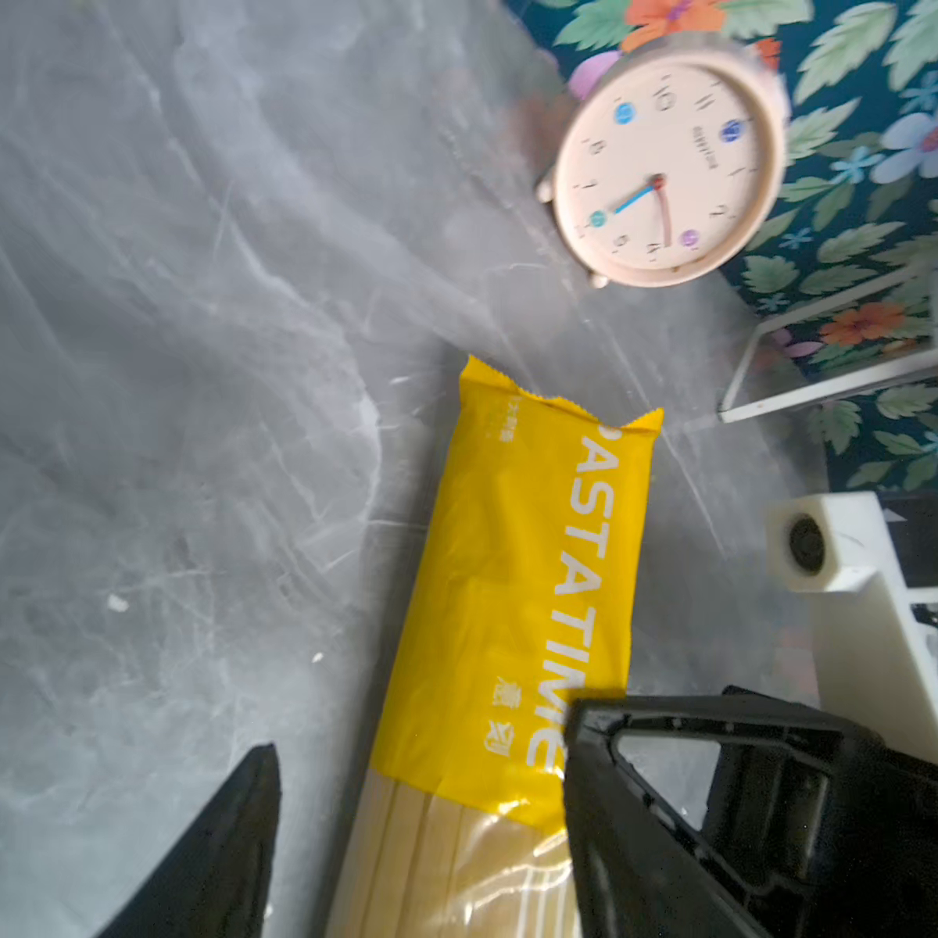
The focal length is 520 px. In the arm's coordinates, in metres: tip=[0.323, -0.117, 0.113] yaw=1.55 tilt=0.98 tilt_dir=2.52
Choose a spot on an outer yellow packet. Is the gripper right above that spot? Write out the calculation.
Outer yellow packet: pixel (517, 620)
Going straight down, the gripper lands at: (218, 720)
Offset right in the picture ≈ 0.079 m
Offset up in the picture ≈ 0.029 m
Picture right, in the arm's axes = (cos(yaw), sin(yaw)) = (cos(1.55), sin(1.55)) = (0.021, 1.000)
Picture up, in the arm's axes = (-sin(yaw), cos(yaw)) = (-1.000, 0.021)
Move = offset right × picture right + offset up × picture up = 0.079 × (0.021, 1.000) + 0.029 × (-1.000, 0.021) = (-0.027, 0.080) m
Goal = tip + move = (0.323, -0.117) + (-0.027, 0.080) = (0.296, -0.037) m
Length of the move = √((-0.027)² + 0.080²) = 0.084 m
Lined up (within 0.02 m)? 0.084 ≥ 0.02, so no
